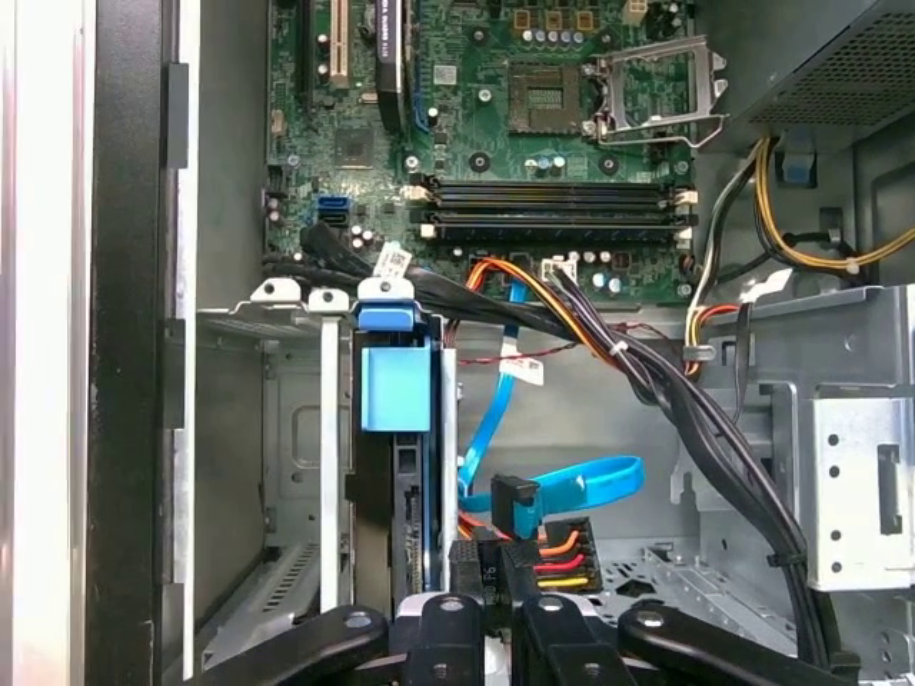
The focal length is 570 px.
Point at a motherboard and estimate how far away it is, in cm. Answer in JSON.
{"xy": [443, 127], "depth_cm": 32.4}
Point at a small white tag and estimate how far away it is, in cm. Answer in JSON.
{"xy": [392, 263], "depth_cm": 24.7}
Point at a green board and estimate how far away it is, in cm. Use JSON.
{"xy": [459, 65], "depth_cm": 32.6}
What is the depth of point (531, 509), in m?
0.145
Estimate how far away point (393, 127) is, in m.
0.294
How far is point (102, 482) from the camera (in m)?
0.155
